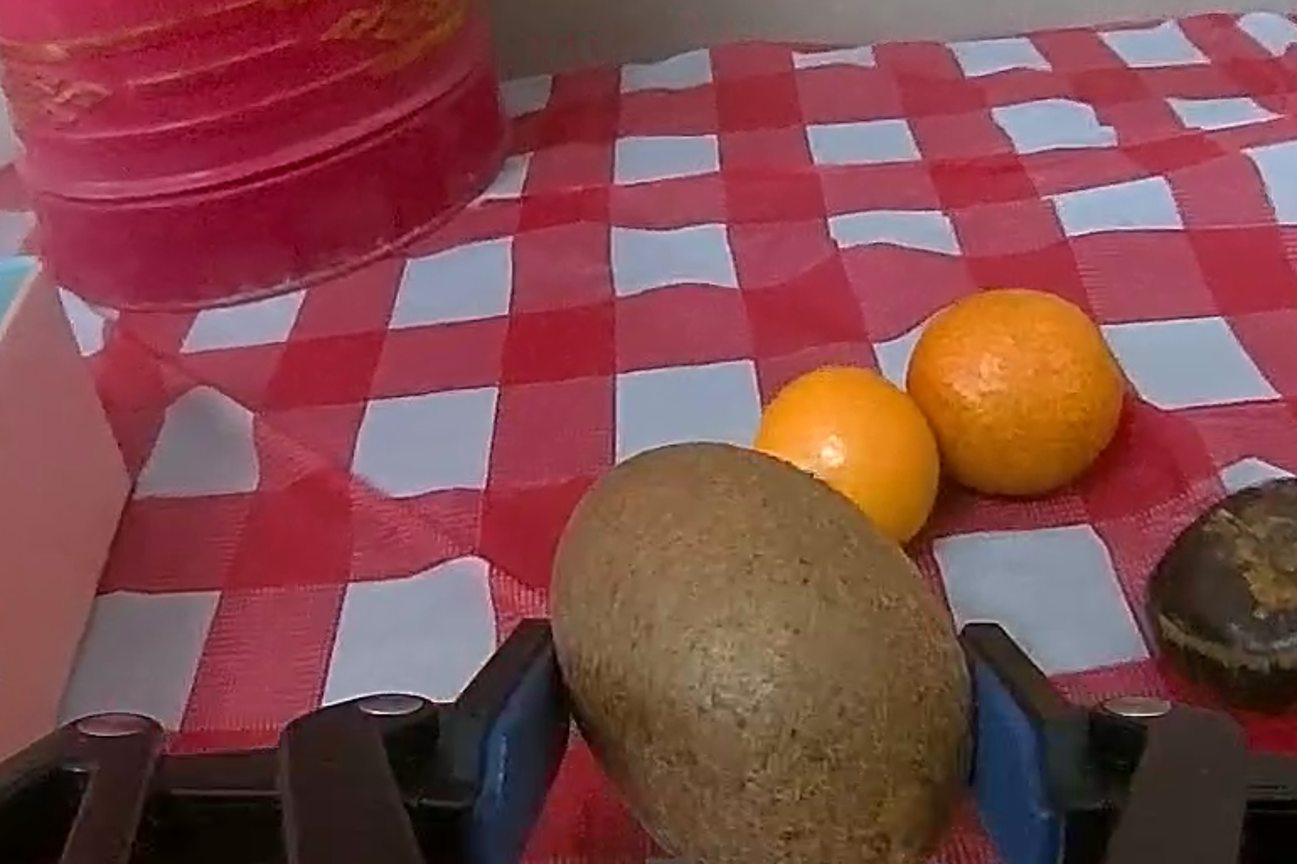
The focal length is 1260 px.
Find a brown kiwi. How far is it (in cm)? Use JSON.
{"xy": [767, 676], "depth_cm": 11.6}
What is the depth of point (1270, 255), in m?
0.29
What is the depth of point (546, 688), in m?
0.12
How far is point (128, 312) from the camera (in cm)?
31.1
